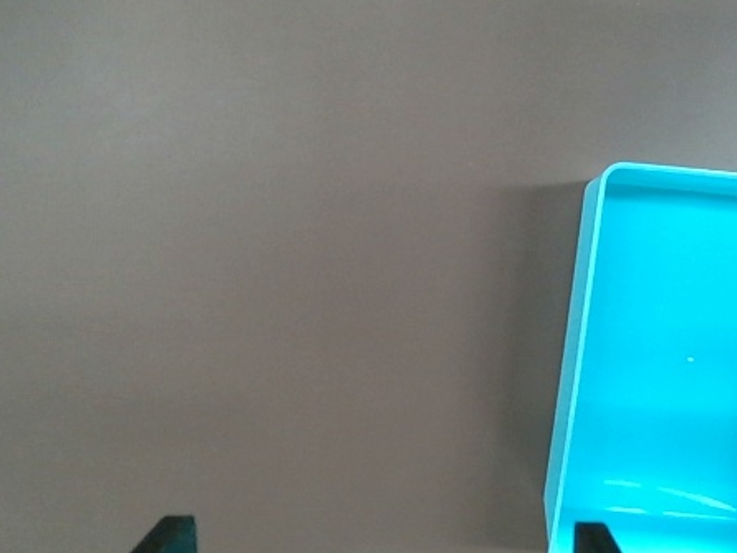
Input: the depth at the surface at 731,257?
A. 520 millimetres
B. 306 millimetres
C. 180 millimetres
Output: A. 520 millimetres
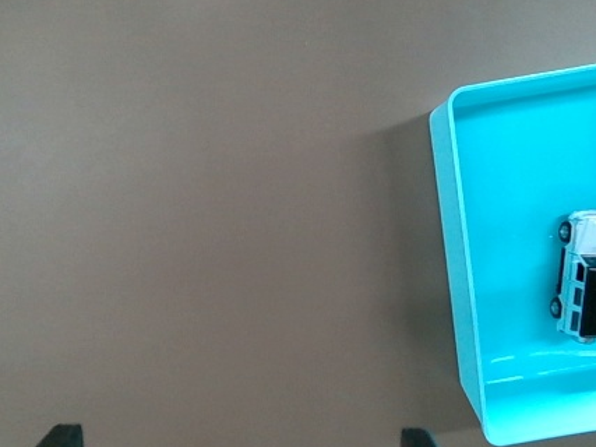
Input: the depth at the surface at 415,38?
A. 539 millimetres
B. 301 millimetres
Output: A. 539 millimetres
